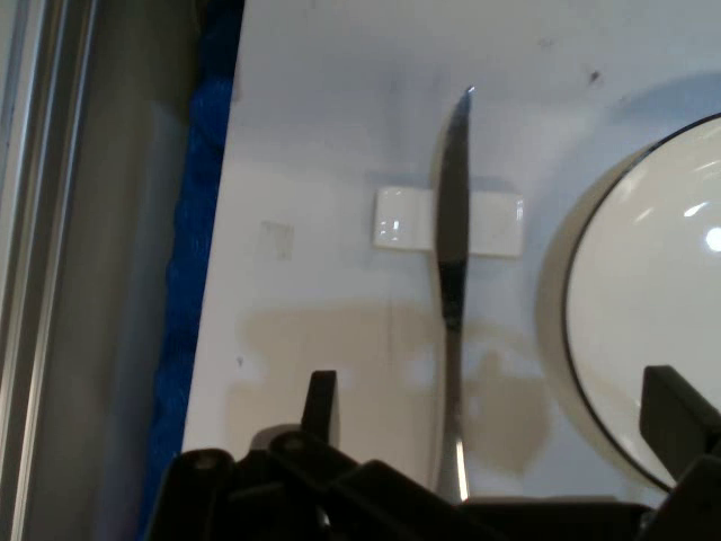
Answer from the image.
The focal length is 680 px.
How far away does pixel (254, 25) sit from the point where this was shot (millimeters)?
around 366 mm
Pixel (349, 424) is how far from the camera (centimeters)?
around 36.0 cm
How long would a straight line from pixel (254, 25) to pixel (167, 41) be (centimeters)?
around 33.6 cm
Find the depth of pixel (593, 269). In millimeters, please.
around 324 mm
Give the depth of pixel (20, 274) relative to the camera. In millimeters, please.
around 410 mm
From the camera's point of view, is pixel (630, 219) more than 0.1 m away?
yes
